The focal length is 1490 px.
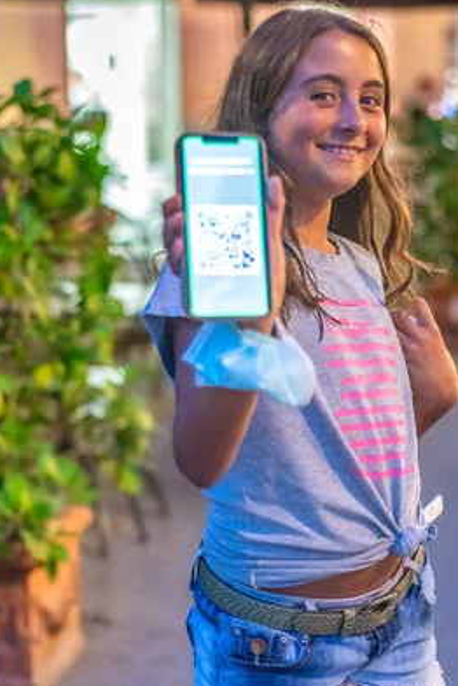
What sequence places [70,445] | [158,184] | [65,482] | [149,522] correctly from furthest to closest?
1. [158,184]
2. [149,522]
3. [70,445]
4. [65,482]

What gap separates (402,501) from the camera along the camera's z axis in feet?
7.26

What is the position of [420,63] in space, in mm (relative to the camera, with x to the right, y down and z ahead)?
(2150, -3132, 16779)

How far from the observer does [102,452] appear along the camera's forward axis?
16.0ft

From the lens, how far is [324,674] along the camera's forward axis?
6.97 feet

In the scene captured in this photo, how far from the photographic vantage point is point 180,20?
13357mm

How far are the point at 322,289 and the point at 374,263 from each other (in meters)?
0.21

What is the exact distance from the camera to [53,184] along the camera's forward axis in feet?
13.8

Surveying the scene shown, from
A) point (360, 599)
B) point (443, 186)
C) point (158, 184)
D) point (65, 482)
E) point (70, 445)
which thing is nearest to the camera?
point (360, 599)

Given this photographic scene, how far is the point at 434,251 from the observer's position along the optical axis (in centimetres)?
1014

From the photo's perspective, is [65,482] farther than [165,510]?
No

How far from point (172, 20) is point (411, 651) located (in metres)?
11.5

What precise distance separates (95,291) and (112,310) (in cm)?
9

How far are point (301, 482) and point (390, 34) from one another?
46.2ft

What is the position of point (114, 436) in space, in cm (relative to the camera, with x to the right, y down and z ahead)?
(-37, 30, 483)

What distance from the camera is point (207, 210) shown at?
1.86 metres

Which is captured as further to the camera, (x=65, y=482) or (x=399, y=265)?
(x=65, y=482)

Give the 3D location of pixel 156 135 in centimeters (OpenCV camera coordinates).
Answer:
(-68, -195, 1402)

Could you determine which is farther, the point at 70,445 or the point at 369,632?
the point at 70,445

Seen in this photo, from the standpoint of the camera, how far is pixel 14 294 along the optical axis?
4.12 metres

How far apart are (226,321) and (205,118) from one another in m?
0.70

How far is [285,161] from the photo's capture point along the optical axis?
6.96 feet

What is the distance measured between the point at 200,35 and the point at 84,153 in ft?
31.6
